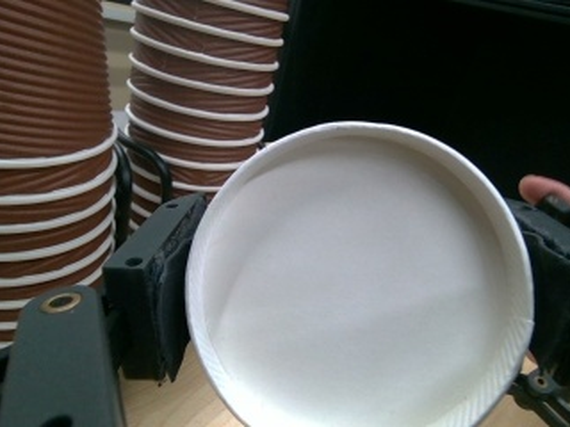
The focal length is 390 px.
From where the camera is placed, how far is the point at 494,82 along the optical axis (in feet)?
3.254

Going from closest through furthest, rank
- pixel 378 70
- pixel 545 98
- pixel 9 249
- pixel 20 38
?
pixel 20 38 < pixel 9 249 < pixel 545 98 < pixel 378 70

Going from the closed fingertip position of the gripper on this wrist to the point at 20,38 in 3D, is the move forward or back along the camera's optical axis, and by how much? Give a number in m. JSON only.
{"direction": "forward", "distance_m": 0.027}

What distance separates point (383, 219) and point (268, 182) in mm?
28

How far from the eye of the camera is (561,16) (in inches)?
34.30

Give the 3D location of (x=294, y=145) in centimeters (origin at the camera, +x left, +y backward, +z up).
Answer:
(-0.2, -8.5, 1.5)

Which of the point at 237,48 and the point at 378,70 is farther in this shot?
the point at 378,70

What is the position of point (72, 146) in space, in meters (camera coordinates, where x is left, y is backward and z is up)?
(0.089, -0.166, 0.028)

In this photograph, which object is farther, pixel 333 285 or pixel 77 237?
pixel 77 237

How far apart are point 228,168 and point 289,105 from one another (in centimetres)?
132.5

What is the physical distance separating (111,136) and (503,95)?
1067 millimetres

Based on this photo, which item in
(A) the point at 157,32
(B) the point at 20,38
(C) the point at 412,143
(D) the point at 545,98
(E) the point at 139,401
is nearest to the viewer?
(C) the point at 412,143

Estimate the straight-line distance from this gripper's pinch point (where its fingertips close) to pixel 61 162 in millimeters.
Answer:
122

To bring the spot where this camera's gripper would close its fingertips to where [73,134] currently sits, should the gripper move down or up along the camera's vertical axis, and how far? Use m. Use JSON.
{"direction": "up", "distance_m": 0.041}

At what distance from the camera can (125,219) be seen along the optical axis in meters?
0.218

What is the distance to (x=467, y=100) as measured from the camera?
1.041 meters

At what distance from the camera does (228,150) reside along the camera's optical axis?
237mm

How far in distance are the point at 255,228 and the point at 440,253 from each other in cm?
4.4

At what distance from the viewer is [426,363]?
0.281 feet

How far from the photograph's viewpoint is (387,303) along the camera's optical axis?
0.294 feet

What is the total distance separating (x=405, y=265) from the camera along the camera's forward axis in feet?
0.293

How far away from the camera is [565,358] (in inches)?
2.91

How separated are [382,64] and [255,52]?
3.522ft

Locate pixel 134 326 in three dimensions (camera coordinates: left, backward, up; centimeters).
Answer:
(3.0, -7.8, -2.2)

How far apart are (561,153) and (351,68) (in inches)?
25.64

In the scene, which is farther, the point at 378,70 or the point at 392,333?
the point at 378,70

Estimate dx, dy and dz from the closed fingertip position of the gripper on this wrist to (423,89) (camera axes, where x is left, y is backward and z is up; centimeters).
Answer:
(-38.9, -99.6, 36.9)
